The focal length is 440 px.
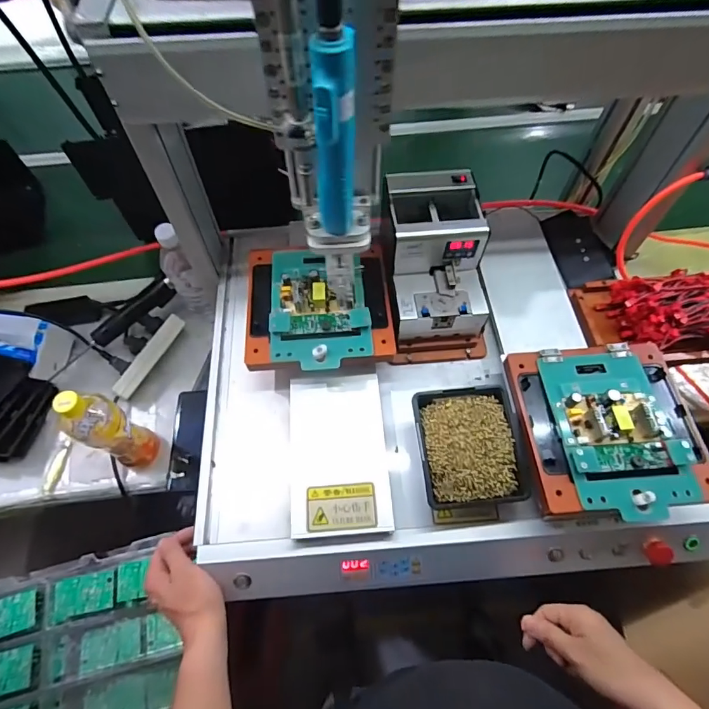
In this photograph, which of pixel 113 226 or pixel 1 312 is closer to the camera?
pixel 1 312

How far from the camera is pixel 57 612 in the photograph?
0.75 metres

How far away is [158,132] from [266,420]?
369mm

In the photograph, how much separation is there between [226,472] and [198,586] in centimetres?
13.0

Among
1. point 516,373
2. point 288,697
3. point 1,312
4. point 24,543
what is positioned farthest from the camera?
point 288,697

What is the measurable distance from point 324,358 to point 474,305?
0.706 ft

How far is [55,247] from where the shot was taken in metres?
1.10

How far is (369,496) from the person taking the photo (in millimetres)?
523

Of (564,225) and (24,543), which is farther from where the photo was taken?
(24,543)

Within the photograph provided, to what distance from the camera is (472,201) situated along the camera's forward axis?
60.9 cm

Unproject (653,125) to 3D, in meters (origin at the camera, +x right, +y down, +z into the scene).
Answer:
(0.429, -0.328, 0.629)

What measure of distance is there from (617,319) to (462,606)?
88.4 centimetres

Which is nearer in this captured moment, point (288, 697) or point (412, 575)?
point (412, 575)

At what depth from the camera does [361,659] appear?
1.18 meters

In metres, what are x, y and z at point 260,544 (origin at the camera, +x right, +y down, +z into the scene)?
(-0.110, 0.223, 0.516)

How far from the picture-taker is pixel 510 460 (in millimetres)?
521

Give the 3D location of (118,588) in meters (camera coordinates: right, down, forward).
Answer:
(-0.412, 0.409, 0.765)

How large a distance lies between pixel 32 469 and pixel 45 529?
0.927ft

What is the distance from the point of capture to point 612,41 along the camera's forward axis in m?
0.65

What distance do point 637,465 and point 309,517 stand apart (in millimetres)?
380

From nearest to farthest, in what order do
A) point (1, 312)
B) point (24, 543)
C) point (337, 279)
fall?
point (337, 279)
point (1, 312)
point (24, 543)

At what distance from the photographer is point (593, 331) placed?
64.0 centimetres

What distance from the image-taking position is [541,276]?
691mm
